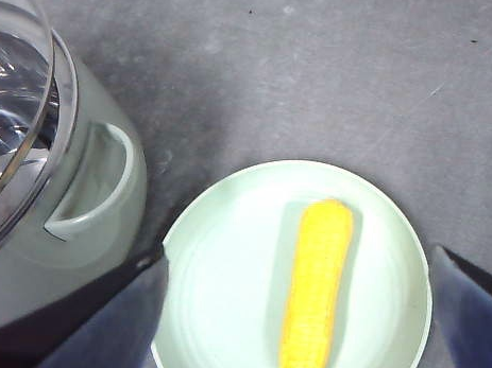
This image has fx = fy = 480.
Figure out if the end effector must move up or down in its own image frame to point at the lid located at 1,37.
up

Horizontally speaking, is the plate located at 231,244 right of the tool tip? Answer yes or no.
no

In which lateral direction, left or right, does the lid located at 1,37 sit relative to the gripper?
left

